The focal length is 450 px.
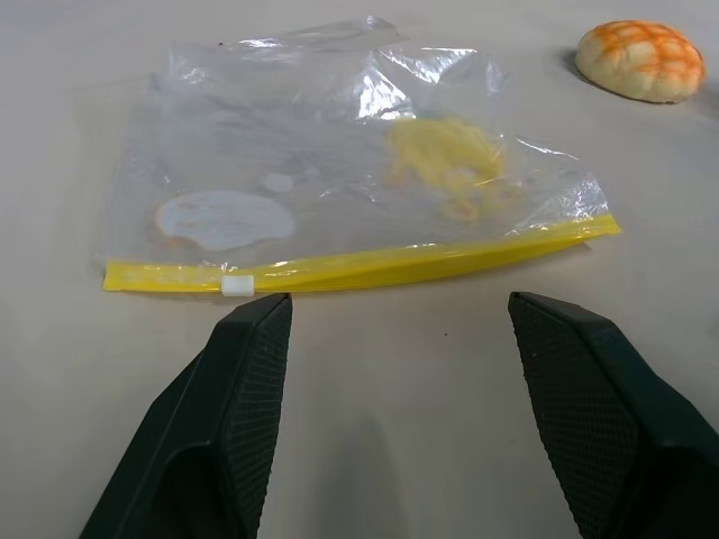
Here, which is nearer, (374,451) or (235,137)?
(374,451)

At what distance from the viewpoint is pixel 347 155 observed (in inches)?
9.05

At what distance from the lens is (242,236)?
0.614 ft

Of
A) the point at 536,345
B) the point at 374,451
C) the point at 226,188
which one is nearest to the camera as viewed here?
the point at 536,345

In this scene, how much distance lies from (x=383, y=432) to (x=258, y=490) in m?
0.070

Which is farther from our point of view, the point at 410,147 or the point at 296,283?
the point at 410,147

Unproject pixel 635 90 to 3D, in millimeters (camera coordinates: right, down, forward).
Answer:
(197, -133, 310)

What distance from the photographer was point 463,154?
0.789 ft

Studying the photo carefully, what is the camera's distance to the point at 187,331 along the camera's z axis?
157 mm

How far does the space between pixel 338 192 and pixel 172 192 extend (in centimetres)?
7.5

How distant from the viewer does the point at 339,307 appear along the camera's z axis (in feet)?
0.550

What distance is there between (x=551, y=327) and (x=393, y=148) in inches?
6.86

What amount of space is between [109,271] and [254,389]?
0.124 metres

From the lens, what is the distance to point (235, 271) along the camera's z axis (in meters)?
0.168

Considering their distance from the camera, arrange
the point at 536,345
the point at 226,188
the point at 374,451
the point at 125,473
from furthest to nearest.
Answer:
the point at 226,188 > the point at 374,451 > the point at 536,345 > the point at 125,473

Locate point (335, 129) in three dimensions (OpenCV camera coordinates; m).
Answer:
(-0.012, -0.081, 0.242)

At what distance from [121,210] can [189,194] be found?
0.093 feet

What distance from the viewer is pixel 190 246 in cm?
18.1

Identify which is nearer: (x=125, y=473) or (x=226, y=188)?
(x=125, y=473)

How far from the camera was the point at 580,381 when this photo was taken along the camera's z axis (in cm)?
7.1

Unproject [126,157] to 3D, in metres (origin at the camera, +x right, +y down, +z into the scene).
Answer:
(-0.110, -0.058, 0.212)

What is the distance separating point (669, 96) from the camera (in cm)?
31.1

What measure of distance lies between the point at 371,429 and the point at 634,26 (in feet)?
1.197
